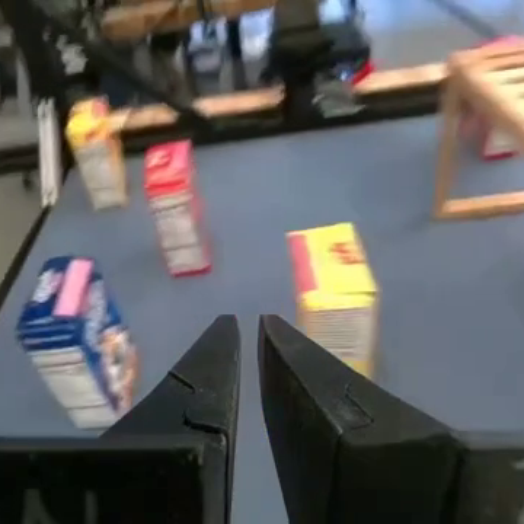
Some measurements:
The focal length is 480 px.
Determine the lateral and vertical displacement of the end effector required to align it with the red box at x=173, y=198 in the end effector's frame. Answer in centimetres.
left: 4.2 centimetres, then down: 3.4 centimetres
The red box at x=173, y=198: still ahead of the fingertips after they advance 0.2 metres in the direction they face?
yes
